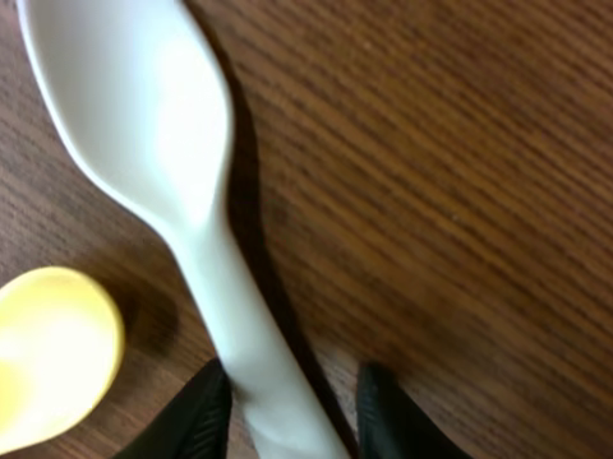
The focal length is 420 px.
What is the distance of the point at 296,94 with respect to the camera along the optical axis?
0.09 m

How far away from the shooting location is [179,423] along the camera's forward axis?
6.3 cm

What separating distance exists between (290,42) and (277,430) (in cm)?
8.6

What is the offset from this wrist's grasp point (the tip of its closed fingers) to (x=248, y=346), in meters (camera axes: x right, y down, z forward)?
(-0.009, -0.009, -0.004)

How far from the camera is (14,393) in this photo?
0.09 metres

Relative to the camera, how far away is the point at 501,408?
0.334ft

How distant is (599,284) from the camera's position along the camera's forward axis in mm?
96

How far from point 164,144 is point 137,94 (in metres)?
0.01

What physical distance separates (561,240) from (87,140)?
4.13 inches

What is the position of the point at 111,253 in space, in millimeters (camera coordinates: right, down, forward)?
(-45, 6, 95)

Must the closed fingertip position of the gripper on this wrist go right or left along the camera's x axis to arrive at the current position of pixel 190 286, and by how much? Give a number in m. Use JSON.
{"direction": "left", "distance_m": 0.023}

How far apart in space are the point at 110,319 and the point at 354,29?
3.10 inches

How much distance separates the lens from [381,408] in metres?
0.07

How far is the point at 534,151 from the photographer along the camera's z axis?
0.09 metres

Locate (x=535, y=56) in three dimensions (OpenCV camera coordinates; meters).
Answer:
(0.047, -0.036, 0.086)

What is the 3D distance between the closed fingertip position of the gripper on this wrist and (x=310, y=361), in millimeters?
7

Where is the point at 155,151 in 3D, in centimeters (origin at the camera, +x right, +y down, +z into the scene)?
(-3.2, -1.6, 8.5)

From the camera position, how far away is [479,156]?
9.0 centimetres

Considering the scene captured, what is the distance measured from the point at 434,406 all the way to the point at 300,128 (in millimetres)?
73

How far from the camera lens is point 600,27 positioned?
0.08 metres

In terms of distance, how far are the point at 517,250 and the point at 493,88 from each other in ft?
0.12

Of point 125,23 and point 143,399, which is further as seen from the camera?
point 143,399
